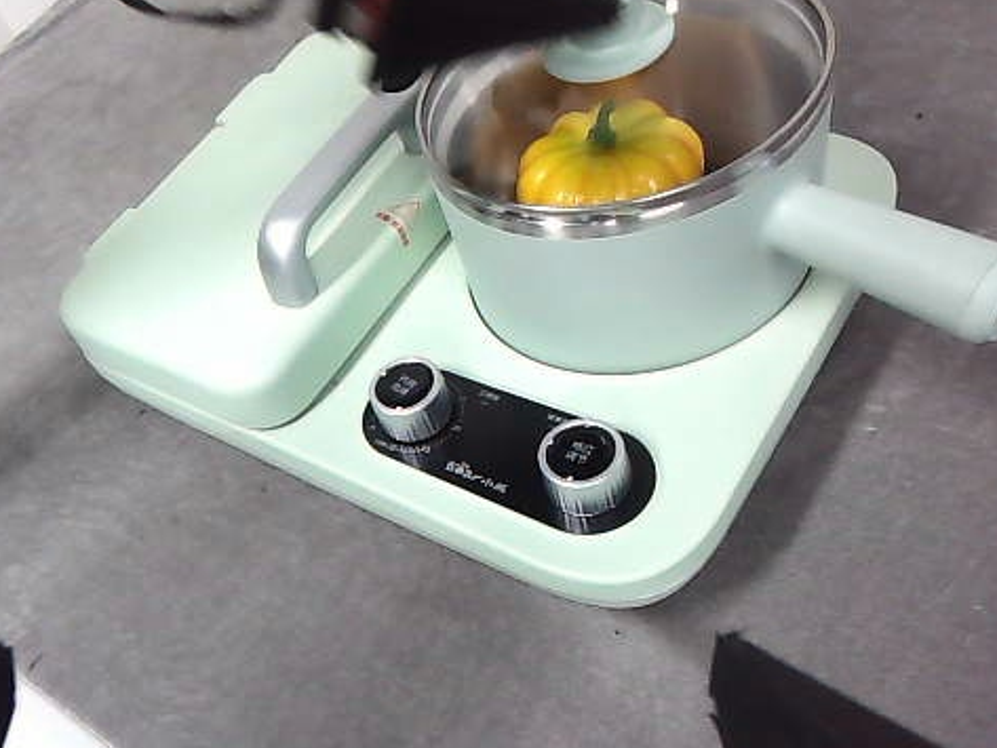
> Would you need to subtract from the lid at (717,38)'s x-coordinate to reach the centre's x?
yes
> Gripper yanks the pumpkin sideways, camera view: which way does it go, right or left?
left
